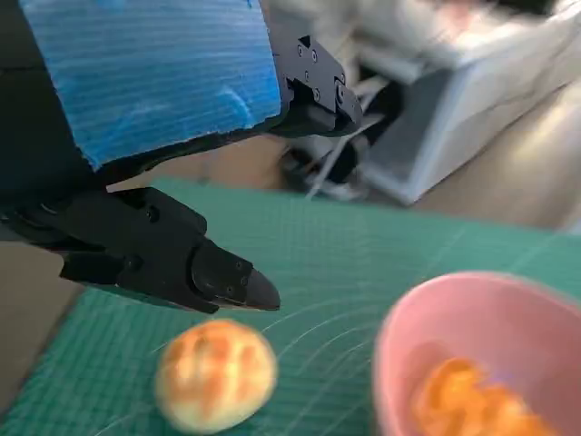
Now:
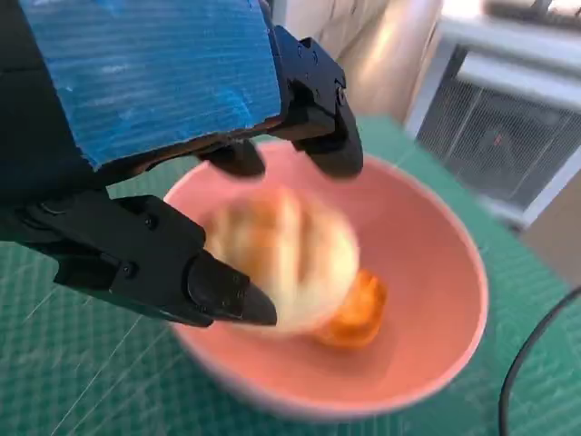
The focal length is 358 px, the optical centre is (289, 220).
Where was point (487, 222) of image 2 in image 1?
out of view
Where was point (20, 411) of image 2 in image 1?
out of view
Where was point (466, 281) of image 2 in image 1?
out of view
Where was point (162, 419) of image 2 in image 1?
out of view
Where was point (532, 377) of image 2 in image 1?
out of view
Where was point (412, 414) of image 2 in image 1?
out of view
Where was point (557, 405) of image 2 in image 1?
out of view
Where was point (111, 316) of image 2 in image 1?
[283, 390]
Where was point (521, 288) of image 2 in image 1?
out of view
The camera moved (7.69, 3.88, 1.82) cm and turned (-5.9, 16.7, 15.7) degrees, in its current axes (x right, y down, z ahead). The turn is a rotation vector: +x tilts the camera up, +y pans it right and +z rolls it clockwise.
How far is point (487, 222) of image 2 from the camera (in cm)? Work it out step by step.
Match in image 1: out of view, so can't triangulate
Depth by eye ≈ 40.3 cm
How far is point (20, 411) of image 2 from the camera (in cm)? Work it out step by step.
Match in image 1: out of view, so can't triangulate
Depth by eye ≈ 20.7 cm
